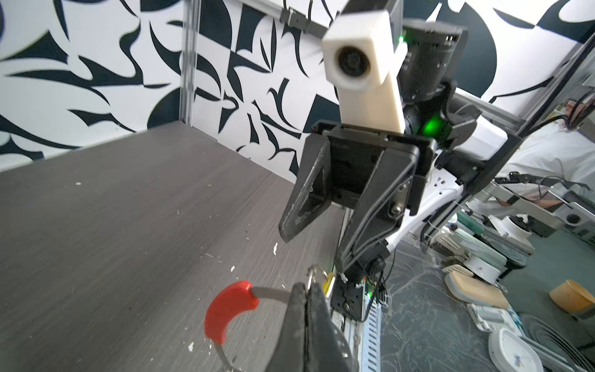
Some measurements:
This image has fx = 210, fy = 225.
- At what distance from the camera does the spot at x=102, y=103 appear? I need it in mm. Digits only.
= 567
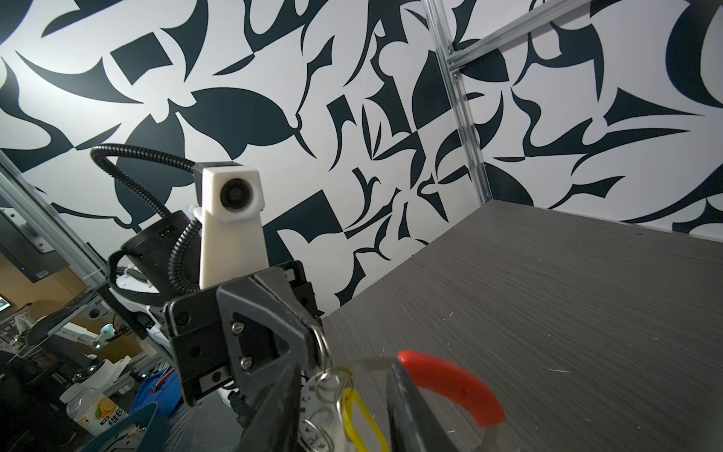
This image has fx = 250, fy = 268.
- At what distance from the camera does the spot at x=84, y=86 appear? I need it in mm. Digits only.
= 522
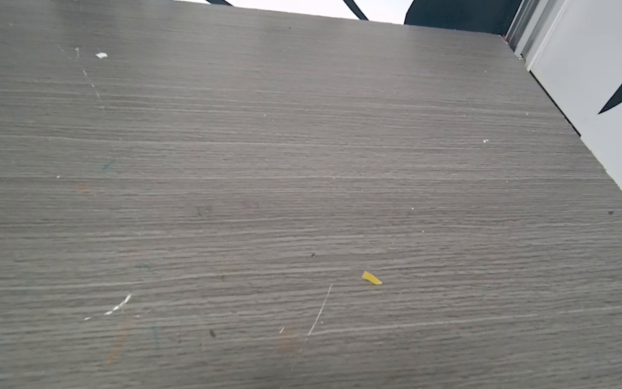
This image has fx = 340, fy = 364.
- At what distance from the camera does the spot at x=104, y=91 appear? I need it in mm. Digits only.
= 267
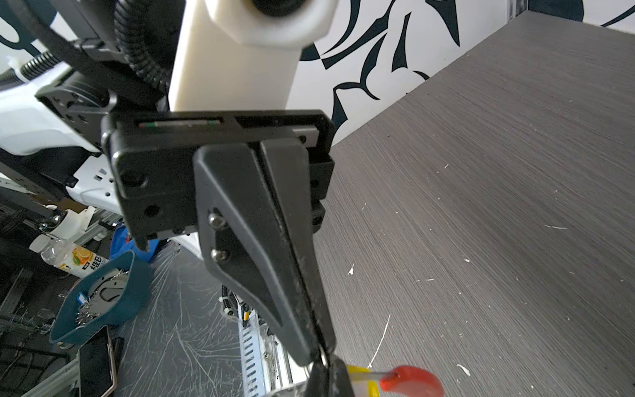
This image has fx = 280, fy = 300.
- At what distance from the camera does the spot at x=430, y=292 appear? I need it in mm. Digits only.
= 383
